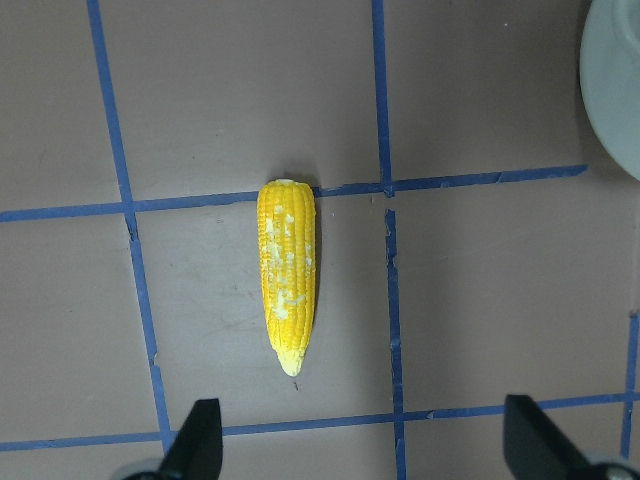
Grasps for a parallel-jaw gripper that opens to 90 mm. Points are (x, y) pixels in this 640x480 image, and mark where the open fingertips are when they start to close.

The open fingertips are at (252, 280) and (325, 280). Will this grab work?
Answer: Yes

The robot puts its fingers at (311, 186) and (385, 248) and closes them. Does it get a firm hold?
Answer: No

